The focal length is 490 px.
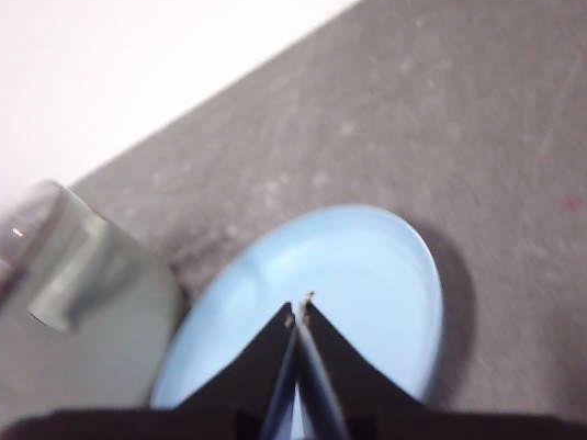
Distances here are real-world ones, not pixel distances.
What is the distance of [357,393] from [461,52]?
0.42 metres

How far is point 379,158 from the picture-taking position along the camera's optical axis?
0.40 metres

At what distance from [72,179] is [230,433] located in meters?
1.11

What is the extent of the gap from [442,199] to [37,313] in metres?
0.26

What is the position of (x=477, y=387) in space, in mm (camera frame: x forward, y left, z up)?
(226, -84, -77)

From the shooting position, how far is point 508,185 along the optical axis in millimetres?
296

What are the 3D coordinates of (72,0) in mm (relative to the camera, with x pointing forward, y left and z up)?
(783, 346, 345)

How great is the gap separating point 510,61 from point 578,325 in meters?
0.24

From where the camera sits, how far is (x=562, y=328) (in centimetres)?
22.1

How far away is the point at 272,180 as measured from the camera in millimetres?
496

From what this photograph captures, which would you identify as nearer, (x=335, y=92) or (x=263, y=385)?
(x=263, y=385)

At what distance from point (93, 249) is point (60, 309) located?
0.125 feet

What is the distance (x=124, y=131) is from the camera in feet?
3.12

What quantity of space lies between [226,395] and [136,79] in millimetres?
872

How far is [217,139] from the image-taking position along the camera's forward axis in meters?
0.68

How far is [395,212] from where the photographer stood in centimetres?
34.6

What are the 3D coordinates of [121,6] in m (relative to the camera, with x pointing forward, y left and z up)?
(0.778, 0.269, 0.334)

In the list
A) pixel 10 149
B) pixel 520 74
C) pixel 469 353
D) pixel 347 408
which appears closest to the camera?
pixel 347 408

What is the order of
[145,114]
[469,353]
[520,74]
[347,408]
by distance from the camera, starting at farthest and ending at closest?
[145,114], [520,74], [469,353], [347,408]

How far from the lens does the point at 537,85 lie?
0.34 m

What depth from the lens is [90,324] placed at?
30.4 cm

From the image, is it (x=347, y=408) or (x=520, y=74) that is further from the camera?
(x=520, y=74)

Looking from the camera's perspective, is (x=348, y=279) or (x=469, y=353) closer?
(x=469, y=353)
